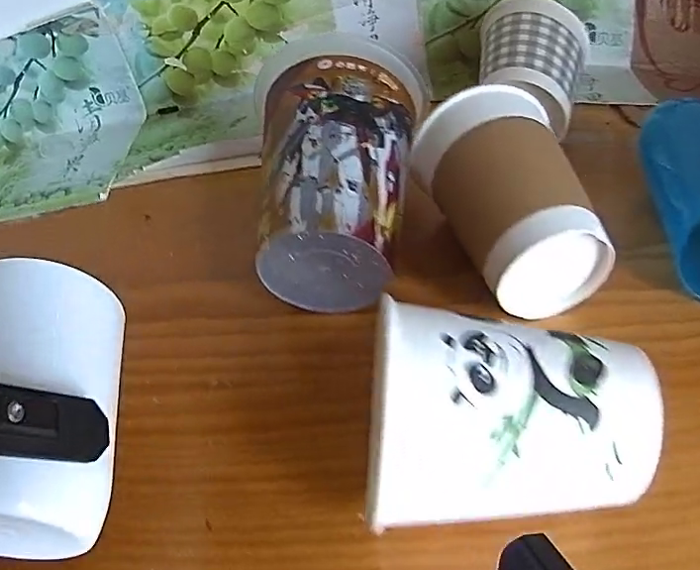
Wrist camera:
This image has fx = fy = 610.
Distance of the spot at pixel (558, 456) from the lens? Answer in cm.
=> 15.1 cm
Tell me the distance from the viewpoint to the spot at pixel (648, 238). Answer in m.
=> 0.284 m
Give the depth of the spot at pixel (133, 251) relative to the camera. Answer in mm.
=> 323 mm
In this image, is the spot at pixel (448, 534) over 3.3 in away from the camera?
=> yes
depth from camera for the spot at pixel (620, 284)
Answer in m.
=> 0.265 m
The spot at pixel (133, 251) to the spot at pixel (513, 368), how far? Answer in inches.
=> 9.2 in
